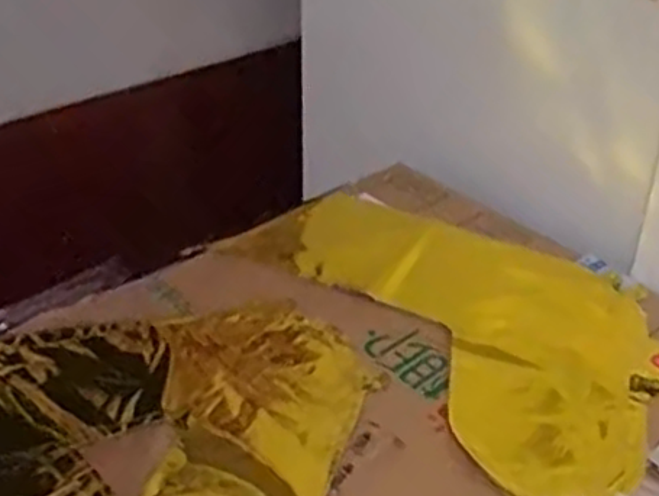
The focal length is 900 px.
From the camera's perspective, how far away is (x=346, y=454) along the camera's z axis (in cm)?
55.4

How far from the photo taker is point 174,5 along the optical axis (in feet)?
3.882

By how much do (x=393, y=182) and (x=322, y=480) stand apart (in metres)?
0.366

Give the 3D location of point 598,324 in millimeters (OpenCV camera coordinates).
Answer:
(199, 56, 660)

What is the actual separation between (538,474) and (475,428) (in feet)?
0.166

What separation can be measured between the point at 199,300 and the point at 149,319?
0.144ft

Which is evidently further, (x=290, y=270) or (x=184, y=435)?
(x=290, y=270)

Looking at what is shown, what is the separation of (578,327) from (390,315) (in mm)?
138

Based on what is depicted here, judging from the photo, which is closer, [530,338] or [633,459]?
[633,459]

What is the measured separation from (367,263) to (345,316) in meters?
0.067

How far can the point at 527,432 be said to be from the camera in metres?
0.565

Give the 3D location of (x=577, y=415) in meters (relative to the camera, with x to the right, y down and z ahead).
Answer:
(0.160, 0.108, 0.578)

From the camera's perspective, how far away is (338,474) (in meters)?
0.540

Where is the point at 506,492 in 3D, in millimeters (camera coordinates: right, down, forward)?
(105, 145, 531)

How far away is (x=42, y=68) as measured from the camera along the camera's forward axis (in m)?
1.049

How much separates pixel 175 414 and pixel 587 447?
0.260 meters

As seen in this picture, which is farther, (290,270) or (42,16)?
(42,16)

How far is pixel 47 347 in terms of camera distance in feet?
2.103

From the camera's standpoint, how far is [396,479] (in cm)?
53.9

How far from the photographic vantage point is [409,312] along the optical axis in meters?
0.673

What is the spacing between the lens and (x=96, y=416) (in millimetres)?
581

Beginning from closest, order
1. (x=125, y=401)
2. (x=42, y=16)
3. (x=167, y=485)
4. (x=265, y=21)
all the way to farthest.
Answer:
1. (x=167, y=485)
2. (x=125, y=401)
3. (x=42, y=16)
4. (x=265, y=21)

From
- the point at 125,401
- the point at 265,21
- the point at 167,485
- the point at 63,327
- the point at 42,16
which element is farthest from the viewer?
the point at 265,21
